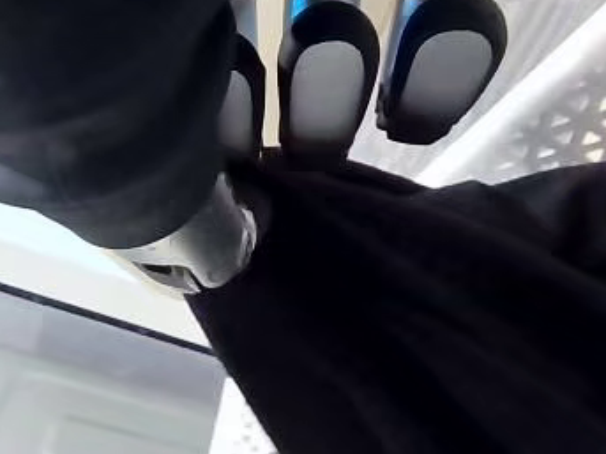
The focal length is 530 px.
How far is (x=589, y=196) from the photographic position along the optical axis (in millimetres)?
179

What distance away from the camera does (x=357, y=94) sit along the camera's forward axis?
11.4 centimetres

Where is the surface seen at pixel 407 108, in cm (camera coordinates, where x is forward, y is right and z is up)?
(12.0, 2.3, 2.6)

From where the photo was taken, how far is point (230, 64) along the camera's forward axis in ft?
0.239

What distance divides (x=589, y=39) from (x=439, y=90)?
103mm

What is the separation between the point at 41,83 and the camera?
0.049 meters

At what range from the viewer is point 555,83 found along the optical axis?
0.196 meters

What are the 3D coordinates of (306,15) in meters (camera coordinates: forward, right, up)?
(0.104, 0.001, 0.042)

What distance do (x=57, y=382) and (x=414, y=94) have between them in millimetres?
504

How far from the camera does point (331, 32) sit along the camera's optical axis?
0.106m

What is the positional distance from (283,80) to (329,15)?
1.5 centimetres

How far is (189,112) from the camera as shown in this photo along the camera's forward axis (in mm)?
67

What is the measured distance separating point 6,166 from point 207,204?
0.114ft

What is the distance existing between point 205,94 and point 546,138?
0.173 metres

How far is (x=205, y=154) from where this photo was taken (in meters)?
0.077

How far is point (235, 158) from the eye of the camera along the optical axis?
0.352ft

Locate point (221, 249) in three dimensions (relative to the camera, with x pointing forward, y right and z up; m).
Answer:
(0.097, -0.015, -0.004)

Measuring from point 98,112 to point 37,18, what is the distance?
0.47 inches
